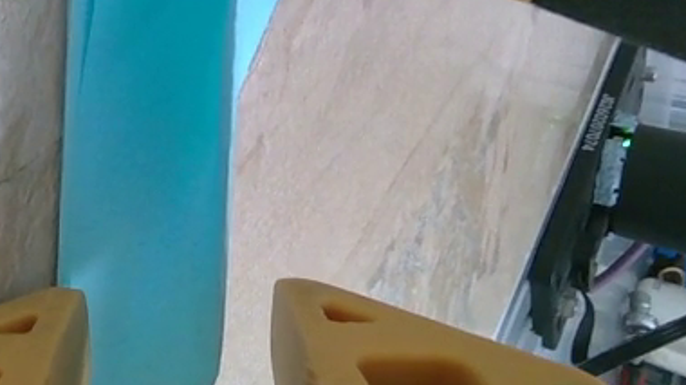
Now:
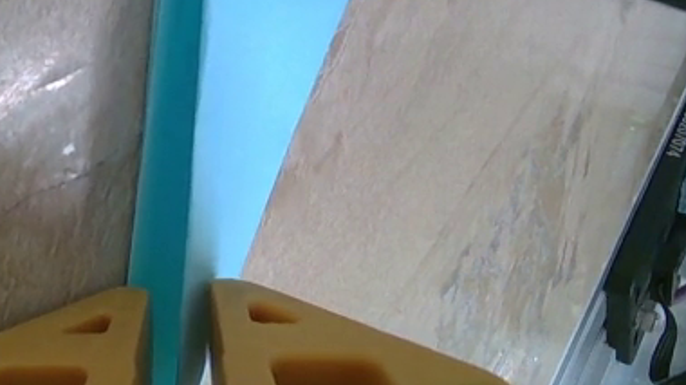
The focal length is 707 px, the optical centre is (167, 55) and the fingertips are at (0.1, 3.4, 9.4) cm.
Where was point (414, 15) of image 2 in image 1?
[330, 20]
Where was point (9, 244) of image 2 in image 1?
out of view
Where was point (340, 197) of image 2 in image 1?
[264, 197]
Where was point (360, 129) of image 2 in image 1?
[281, 130]
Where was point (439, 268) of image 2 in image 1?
[365, 263]
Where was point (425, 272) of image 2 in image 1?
[351, 267]
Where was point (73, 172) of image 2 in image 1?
out of view
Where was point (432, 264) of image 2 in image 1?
[358, 260]
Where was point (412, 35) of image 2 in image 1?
[329, 39]
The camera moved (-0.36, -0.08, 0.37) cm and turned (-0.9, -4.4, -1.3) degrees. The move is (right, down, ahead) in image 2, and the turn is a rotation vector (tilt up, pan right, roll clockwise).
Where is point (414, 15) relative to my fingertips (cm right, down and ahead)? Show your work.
In image 1: (330, 20)
Lens distortion: small
Without the rotation = (330, 20) rotated by (0.9, 4.4, 1.3) degrees = (389, 12)
Parallax in x = 389 - 414 = -25 px
Pixels from centre = 389 - 167 = 222 px
Depth = (focal length · move right - pixels from centre · move ahead) / parallax = (707 · (-0.36) - 222 · 0.37) / (-25) = (-254.52 - 82.14) / (-25) = -336.66 / (-25) = 13.5 cm
Right of the camera = (x - centre x) · depth / focal length = (414 - 167) · 13.5 / 707 = 4.7 cm
Down from the camera = (y - centre y) · depth / focal length = (15 - 55) · 13.5 / 707 = -0.8 cm
Offset = (right, down, depth) - fingertips = (4.7, -0.8, 13.5) - (0.1, 3.4, 9.4) = (4.6, -4.2, 4.1) cm
If I closed now, would that point be between the fingertips? no
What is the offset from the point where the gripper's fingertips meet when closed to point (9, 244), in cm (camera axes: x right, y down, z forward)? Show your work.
In image 1: out of view, so can't triangulate
Depth ≈ 7.9 cm
Right of the camera = (x - centre x) · depth / focal length = (9 - 167) · 7.9 / 707 = -1.8 cm
Down from the camera = (y - centre y) · depth / focal length = (244 - 55) · 7.9 / 707 = 2.1 cm
Offset = (right, down, depth) - fingertips = (-1.8, 2.1, 7.9) - (0.1, 3.4, 9.4) = (-1.9, -1.3, -1.5) cm
If I closed now, would that point be between the fingertips? maybe
